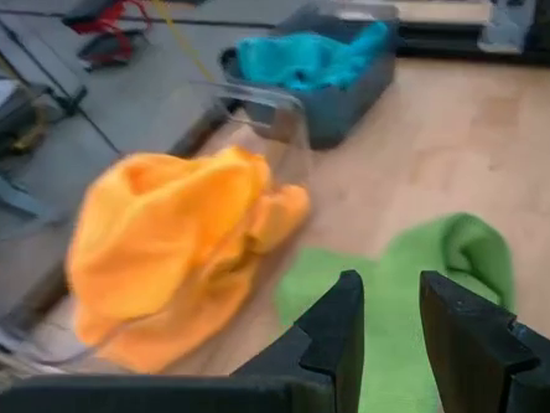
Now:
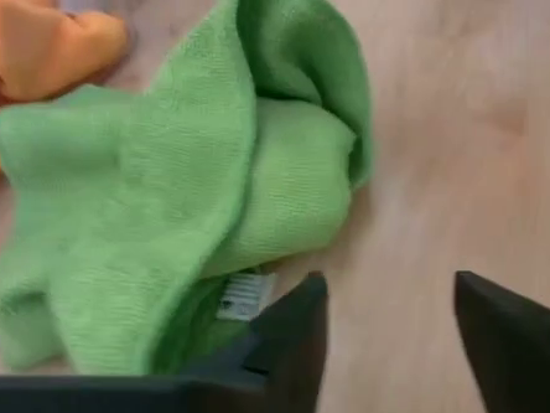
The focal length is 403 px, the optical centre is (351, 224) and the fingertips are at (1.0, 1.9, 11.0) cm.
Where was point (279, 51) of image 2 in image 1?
[457, 248]
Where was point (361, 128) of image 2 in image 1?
[502, 292]
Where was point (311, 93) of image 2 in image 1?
[466, 265]
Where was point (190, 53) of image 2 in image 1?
[404, 247]
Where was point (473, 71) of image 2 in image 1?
out of view
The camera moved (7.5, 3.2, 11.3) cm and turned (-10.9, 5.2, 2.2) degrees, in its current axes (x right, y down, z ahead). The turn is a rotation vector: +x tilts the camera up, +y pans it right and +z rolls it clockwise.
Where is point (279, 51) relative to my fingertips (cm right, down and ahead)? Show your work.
Same point in image 1: (457, 248)
Lens distortion: small
Without the rotation = (457, 248) rotated by (10.9, -5.2, -2.2) degrees = (419, 168)
Shift in x = 419 - 279 = 140 px
Pixels from centre = 419 - 351 = 68 px
Depth = (focal length × move right - pixels from centre × move ahead) / shift = (403 × 7.5 - 68 × 11.3) / 140 = (3022.5 - 768.4) / 140 = 2254.1 / 140 = 16.1 cm
Right of the camera = (x - centre x) × depth / focal length = (279 - 351) × 16.1 / 403 = -2.9 cm
Down from the camera = (y - centre y) × depth / focal length = (51 - 224) × 16.1 / 403 = -6.9 cm
From the fingertips = (right, down, depth) - fingertips = (-2.9, -6.9, 16.1) - (1.0, 1.9, 11.0) = (-3.9, -8.8, 5.1) cm
Would the fingertips close on that exact spot? no
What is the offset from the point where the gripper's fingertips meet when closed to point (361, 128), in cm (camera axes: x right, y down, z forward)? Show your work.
Same point in image 1: (502, 292)
Lens distortion: small
Without the rotation = (502, 292) rotated by (10.9, -5.2, -2.2) degrees = (461, 209)
Shift in x = 461 - 361 = 100 px
Pixels from centre = 461 - 351 = 110 px
Depth = (focal length × move right - pixels from centre × move ahead) / shift = (403 × 7.5 - 110 × 11.3) / 100 = (3022.5 - 1243) / 100 = 1779.5 / 100 = 17.8 cm
Right of the camera = (x - centre x) × depth / focal length = (361 - 351) × 17.8 / 403 = 0.4 cm
Down from the camera = (y - centre y) × depth / focal length = (128 - 224) × 17.8 / 403 = -4.2 cm
From the fingertips = (right, down, depth) - fingertips = (0.4, -4.2, 17.8) - (1.0, 1.9, 11.0) = (-0.6, -6.1, 6.8) cm
Would the fingertips close on that exact spot? no
